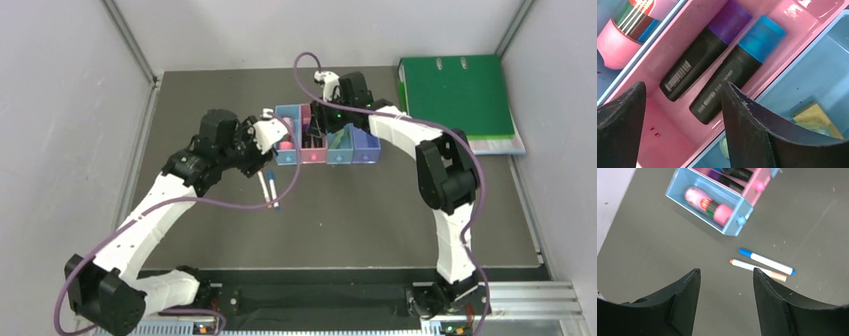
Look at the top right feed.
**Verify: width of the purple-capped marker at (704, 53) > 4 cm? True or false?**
False.

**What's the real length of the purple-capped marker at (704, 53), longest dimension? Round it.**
11 cm.

